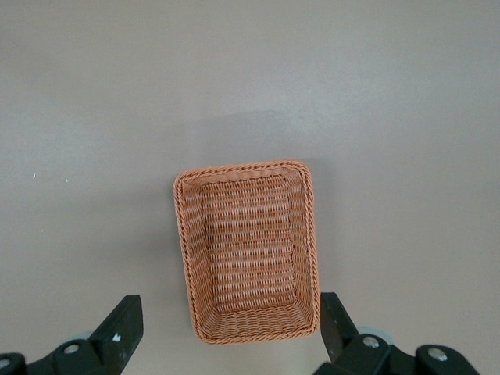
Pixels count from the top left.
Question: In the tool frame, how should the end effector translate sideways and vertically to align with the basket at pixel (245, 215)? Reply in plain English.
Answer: You'd move 0.1 inches to the right and 1.6 inches down.

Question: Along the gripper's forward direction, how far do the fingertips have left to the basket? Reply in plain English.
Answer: About 16.8 inches along the axis.

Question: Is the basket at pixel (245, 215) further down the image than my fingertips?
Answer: No.

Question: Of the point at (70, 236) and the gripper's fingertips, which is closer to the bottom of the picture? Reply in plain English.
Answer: The gripper's fingertips are nearer the bottom of the picture than the point at (70, 236).

